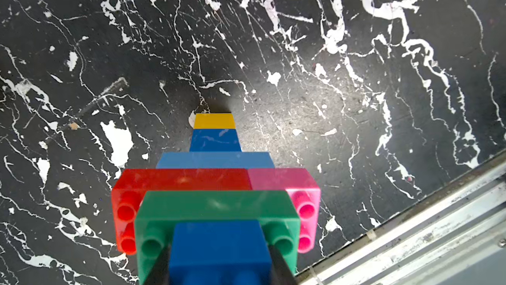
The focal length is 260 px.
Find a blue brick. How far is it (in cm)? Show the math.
Location: (214, 159)
Endpoints: (160, 160), (271, 160)
Size in the image = 271 - 160 = 111 px
Real size ≈ 6.0 cm
Depth = focal length · real size / size in the image = 260 · 6.0 / 111 = 14.1 cm
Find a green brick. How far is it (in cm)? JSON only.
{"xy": [168, 207], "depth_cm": 9.9}
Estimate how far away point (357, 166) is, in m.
0.242
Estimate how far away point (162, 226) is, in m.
0.094
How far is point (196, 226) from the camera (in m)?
0.092
